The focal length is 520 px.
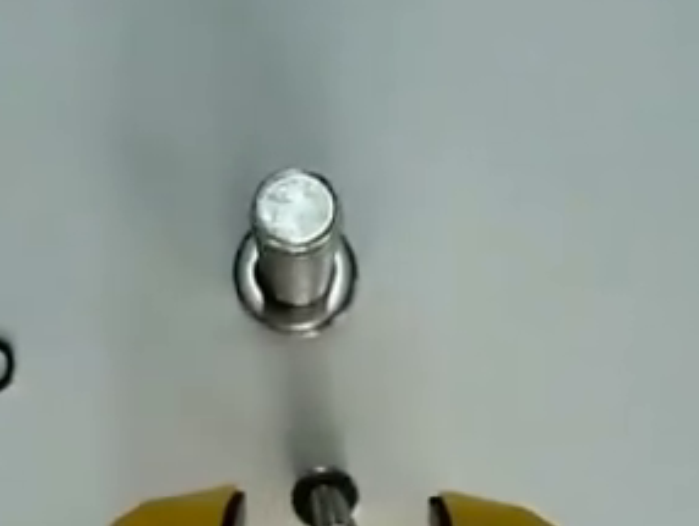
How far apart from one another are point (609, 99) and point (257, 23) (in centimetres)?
15.7

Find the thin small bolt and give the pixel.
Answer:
[326,514]

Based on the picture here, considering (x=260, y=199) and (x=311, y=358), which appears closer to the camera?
(x=260, y=199)

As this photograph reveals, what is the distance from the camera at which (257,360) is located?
161mm

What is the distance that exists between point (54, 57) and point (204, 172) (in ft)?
0.311

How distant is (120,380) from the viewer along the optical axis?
0.154m

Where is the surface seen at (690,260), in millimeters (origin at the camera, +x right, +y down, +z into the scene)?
(145, -2, 187)

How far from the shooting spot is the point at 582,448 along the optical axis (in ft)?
0.531

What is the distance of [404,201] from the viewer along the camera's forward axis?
0.180 metres

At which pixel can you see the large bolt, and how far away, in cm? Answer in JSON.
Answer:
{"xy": [296, 250], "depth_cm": 10.2}

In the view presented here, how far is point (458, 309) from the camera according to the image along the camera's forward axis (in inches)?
6.74

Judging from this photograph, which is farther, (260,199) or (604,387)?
(604,387)

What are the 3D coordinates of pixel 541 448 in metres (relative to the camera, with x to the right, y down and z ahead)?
(0.066, 0.063, 0.161)

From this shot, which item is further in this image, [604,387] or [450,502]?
[604,387]

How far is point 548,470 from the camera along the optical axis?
0.521 feet

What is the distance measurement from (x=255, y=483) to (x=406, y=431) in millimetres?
51

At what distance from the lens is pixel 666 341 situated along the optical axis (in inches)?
6.92

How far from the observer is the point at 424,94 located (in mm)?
194
